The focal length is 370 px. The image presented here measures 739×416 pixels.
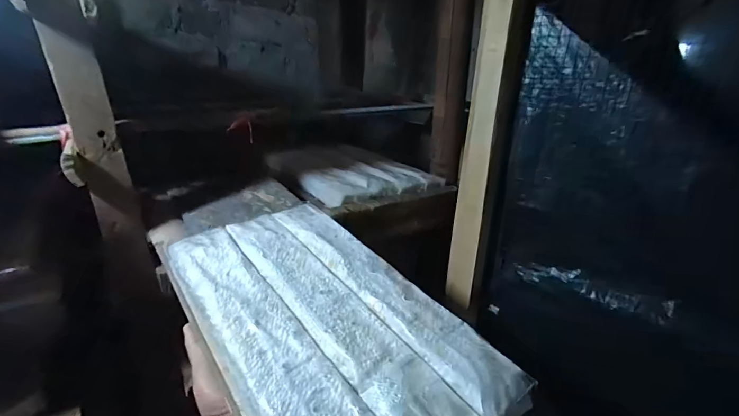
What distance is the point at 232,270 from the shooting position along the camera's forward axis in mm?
396

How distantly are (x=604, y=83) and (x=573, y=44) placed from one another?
2.72 inches

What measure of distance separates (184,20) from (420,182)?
0.846m

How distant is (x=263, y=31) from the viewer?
1.188 m

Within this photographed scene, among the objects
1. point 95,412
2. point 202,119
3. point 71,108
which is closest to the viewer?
point 71,108

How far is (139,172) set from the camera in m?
0.694

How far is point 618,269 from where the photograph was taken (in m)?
0.537

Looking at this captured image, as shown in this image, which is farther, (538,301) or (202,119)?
(202,119)

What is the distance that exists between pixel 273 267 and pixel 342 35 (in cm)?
100.6

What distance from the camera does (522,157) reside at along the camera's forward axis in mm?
587

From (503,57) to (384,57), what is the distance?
2.804 feet

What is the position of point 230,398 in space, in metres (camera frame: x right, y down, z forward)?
(-0.117, 0.160, 0.310)

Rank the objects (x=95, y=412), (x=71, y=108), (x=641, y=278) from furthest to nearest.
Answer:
(x=95, y=412) > (x=641, y=278) > (x=71, y=108)

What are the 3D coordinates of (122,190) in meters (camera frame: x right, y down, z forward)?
(-0.336, -0.023, 0.501)

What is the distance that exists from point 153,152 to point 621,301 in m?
0.829

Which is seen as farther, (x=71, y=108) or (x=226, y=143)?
(x=226, y=143)

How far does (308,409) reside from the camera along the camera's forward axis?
0.871ft

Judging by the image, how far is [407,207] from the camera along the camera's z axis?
72.3cm

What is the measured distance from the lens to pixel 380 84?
1.352 meters

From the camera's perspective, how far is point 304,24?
4.058 feet

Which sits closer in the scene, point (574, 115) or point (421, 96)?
point (574, 115)

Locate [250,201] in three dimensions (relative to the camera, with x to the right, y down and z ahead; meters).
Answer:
(-0.197, -0.010, 0.610)

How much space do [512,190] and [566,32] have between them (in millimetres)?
237
